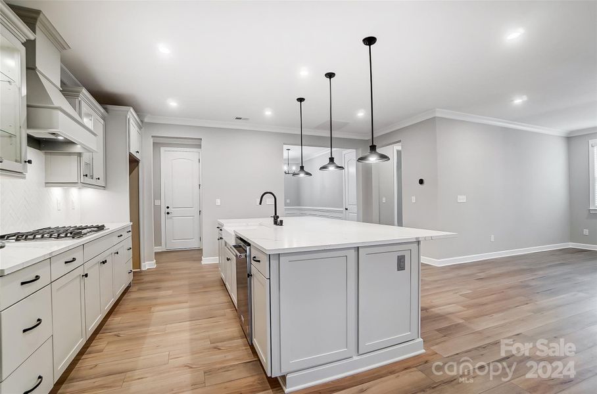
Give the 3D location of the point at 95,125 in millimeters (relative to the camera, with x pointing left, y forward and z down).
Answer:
(2510, 3336, -880)

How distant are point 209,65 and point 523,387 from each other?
3.78 m

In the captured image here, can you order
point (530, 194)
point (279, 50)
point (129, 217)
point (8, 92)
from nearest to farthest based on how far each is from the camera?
point (8, 92), point (279, 50), point (129, 217), point (530, 194)

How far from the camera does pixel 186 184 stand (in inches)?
254

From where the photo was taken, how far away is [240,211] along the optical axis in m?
5.30

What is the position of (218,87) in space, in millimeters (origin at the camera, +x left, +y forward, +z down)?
(1046, 3543, -1443)

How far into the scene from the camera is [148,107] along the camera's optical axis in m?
4.27

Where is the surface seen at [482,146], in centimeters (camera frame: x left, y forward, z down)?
(-346, 509, -95)

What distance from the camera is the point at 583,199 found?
19.6ft

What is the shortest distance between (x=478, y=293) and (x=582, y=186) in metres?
5.04

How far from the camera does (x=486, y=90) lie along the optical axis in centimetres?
376

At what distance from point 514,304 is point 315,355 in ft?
8.61

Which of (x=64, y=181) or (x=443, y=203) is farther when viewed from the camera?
(x=443, y=203)

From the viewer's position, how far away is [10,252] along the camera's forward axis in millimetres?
1556

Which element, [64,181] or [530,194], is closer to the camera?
[64,181]

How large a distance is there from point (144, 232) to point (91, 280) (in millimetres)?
2570

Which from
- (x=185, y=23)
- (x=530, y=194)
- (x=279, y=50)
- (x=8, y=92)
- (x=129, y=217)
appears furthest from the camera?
(x=530, y=194)

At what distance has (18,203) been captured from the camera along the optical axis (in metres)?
2.38

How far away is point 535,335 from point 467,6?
279cm

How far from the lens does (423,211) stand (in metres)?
4.87

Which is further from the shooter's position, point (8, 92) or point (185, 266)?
point (185, 266)

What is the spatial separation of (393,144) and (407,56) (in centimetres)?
308

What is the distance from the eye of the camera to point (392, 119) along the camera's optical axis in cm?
519
